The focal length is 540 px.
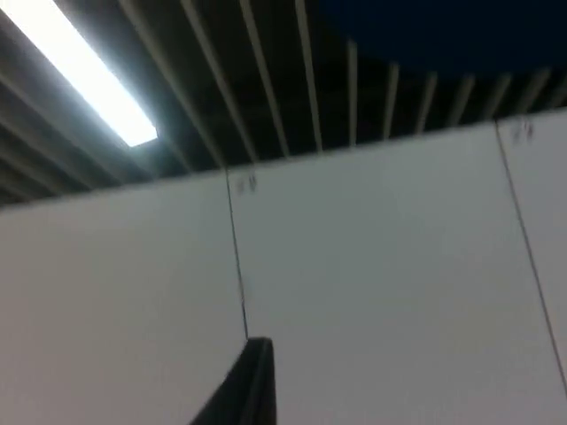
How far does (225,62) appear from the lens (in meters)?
2.285

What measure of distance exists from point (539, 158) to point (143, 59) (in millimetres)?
1781

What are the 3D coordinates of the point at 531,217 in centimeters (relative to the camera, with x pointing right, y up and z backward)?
(32.7, 0.7, -73.5)

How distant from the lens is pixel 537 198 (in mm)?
741

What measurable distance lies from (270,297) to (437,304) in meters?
0.227

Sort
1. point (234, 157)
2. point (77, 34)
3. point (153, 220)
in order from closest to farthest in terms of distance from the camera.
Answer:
point (153, 220), point (77, 34), point (234, 157)

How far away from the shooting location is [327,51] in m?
2.365

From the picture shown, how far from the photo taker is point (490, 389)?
682mm

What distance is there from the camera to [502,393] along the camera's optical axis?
0.679 meters

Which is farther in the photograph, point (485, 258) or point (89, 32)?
point (89, 32)

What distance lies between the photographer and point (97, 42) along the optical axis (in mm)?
1981

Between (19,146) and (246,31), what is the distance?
122.7cm

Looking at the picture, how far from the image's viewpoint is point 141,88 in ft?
7.673

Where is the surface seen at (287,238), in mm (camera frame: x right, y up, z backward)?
(1, -24, -789)

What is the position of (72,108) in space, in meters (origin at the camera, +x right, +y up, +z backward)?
(-0.937, 0.497, -2.391)

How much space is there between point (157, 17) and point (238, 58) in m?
0.411

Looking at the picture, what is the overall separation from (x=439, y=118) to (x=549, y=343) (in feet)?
7.967

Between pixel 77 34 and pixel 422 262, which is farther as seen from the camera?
pixel 77 34

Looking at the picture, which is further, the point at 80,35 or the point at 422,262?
the point at 80,35

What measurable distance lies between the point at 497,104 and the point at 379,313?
8.184 feet

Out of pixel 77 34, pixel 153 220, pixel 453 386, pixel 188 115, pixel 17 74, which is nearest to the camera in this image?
pixel 453 386

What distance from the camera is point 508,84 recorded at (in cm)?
289.8

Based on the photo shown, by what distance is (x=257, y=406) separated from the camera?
3.46 inches
